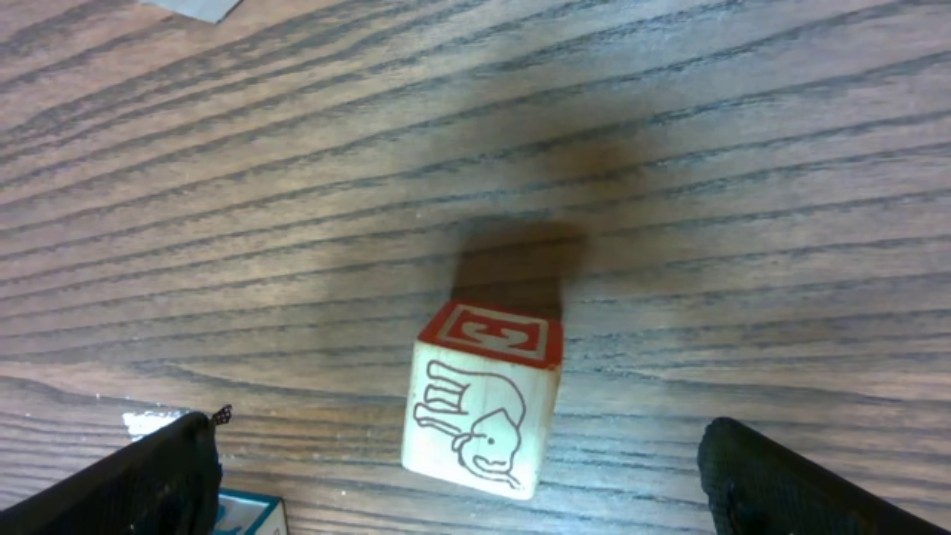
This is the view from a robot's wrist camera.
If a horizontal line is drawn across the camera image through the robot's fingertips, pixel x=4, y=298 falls above it.
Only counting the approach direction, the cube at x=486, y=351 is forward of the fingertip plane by 0.9 centimeters.
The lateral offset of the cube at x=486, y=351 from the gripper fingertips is 0.3 centimeters right.
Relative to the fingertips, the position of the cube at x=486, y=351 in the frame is higher.
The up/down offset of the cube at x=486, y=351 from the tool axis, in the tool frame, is 1.5 centimeters up.
